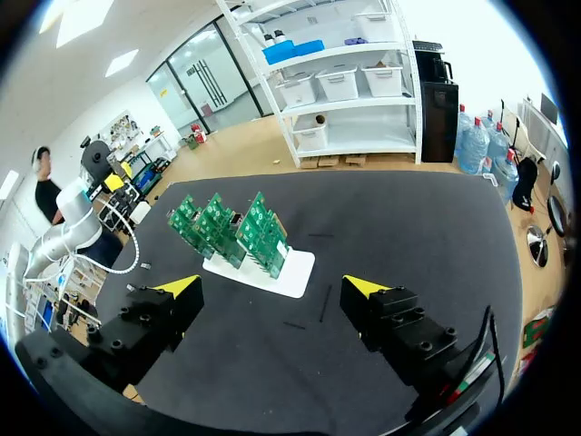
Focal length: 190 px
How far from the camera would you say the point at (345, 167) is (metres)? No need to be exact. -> roughly 1.54 metres
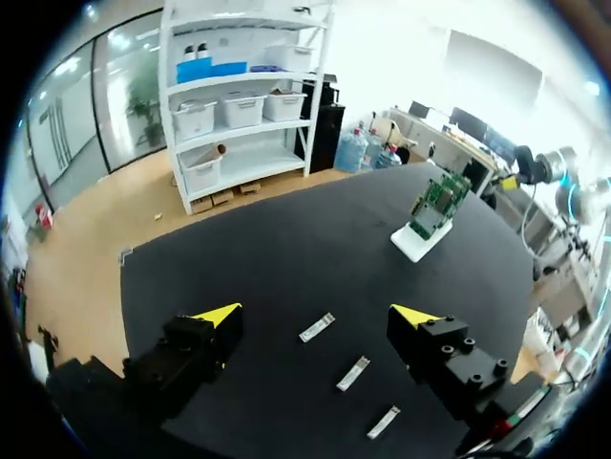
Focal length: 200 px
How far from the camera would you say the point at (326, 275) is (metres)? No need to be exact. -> roughly 0.33 metres
